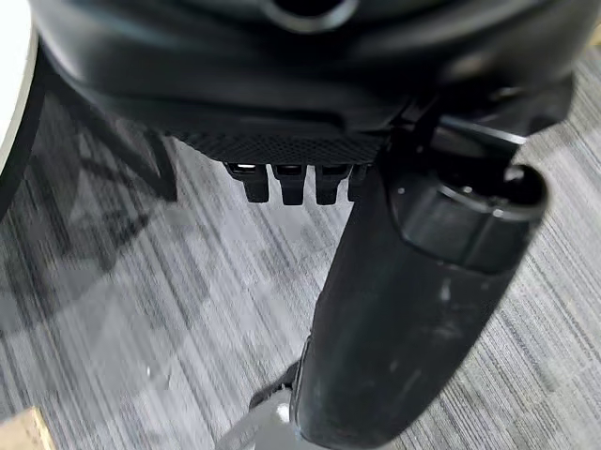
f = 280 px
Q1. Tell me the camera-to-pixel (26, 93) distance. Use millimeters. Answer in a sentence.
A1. In this image, the depth of pixel (26, 93) is roughly 278 millimeters.

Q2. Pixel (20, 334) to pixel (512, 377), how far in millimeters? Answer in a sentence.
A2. The vector from pixel (20, 334) to pixel (512, 377) has a length of 1010 millimeters.

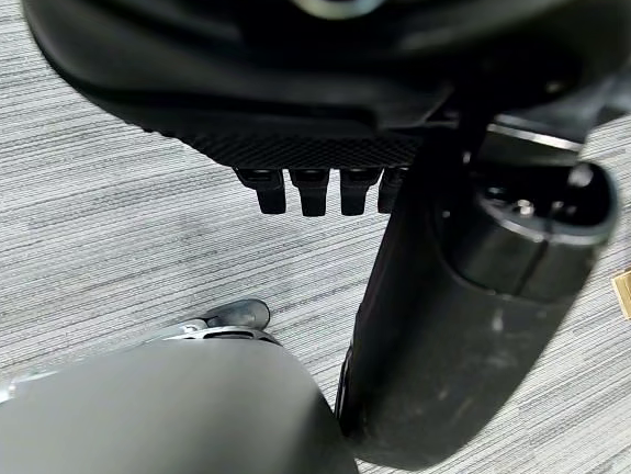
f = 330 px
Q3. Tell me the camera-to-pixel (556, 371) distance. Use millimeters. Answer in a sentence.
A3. In this image, the depth of pixel (556, 371) is roughly 686 millimeters.

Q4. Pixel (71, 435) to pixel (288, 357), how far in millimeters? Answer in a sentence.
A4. The vector from pixel (71, 435) to pixel (288, 357) has a length of 86 millimeters.

